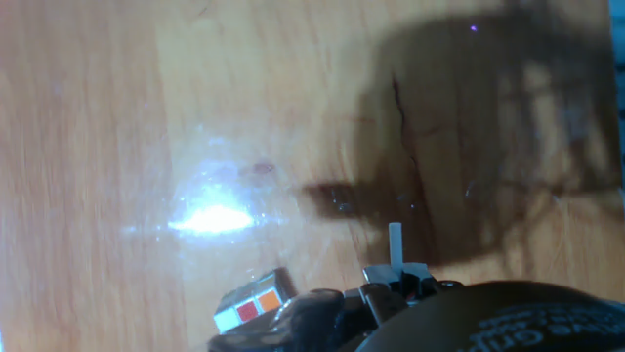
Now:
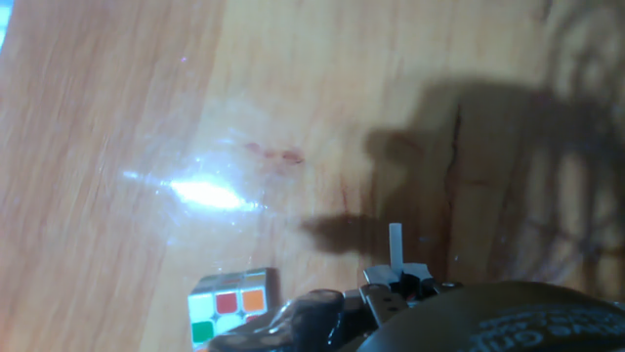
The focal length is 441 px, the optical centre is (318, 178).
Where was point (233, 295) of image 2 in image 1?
[251, 303]
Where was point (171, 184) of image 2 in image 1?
[167, 227]
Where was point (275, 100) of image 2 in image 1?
[231, 123]
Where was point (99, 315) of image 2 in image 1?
out of view
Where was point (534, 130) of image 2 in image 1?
[465, 68]
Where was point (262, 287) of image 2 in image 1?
[273, 288]
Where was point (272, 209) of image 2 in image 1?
[262, 218]
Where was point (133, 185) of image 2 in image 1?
[135, 240]
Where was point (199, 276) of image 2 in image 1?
[220, 296]
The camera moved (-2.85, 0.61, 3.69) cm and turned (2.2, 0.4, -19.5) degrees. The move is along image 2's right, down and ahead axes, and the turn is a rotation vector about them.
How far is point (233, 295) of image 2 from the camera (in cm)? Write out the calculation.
Same point in image 1: (251, 303)
Lens distortion: small
Without the rotation = (251, 303) rotated by (-2.2, -0.4, 19.5) degrees = (206, 291)
Disparity in x = 206 - 233 = -27 px
Pixels from centre = 206 - 318 = -112 px
Depth = (focal length * move right - pixels from centre * move ahead) / disparity = (441 * (-2.85) - (-112) * 3.69) / (-27) = (-1256.85 - (-413.28)) / (-27) = -843.57 / (-27) = 31.2 cm
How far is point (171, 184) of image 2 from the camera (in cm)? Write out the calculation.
Same point in image 1: (167, 227)
Lens distortion: small
Without the rotation = (167, 227) rotated by (-2.2, -0.4, 19.5) degrees = (153, 190)
Disparity in x = 153 - 171 = -18 px
Pixels from centre = 153 - 318 = -165 px
Depth = (focal length * move right - pixels from centre * move ahead) / disparity = (441 * (-2.85) - (-165) * 3.69) / (-18) = (-1256.85 - (-608.85)) / (-18) = -648 / (-18) = 36.0 cm
